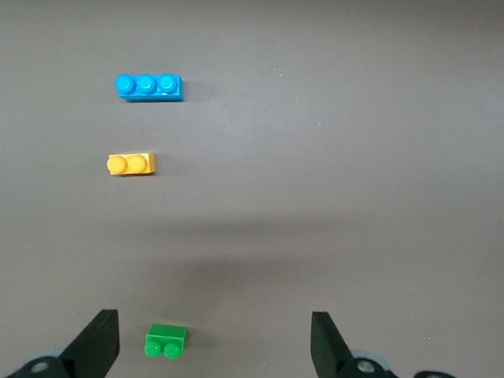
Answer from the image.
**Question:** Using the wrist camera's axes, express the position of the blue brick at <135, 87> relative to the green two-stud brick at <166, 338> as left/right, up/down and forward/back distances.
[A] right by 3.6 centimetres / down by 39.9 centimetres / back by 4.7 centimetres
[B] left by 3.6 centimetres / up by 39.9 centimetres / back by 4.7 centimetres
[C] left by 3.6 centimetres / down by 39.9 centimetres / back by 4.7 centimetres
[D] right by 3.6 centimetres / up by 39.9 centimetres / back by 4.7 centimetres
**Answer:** B

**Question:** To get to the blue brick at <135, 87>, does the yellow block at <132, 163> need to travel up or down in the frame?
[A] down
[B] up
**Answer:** B

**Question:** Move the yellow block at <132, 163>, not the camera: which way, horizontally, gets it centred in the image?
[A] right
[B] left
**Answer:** A

